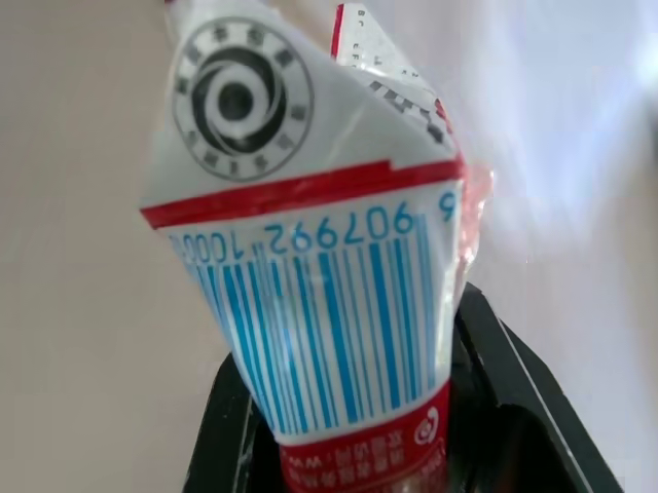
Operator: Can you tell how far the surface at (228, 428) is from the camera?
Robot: ~6.0 centimetres
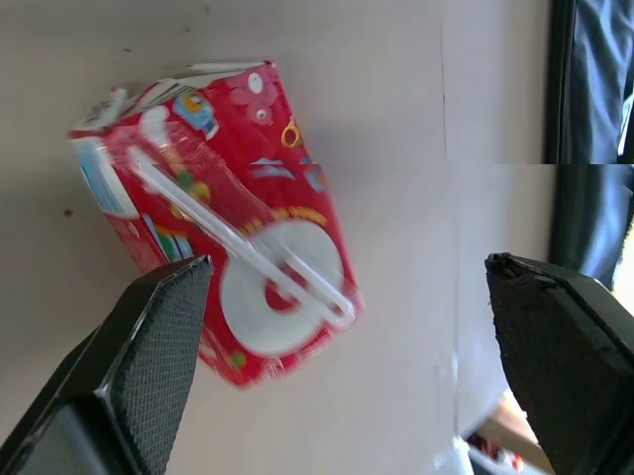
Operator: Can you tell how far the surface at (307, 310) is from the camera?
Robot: ~14.2 centimetres
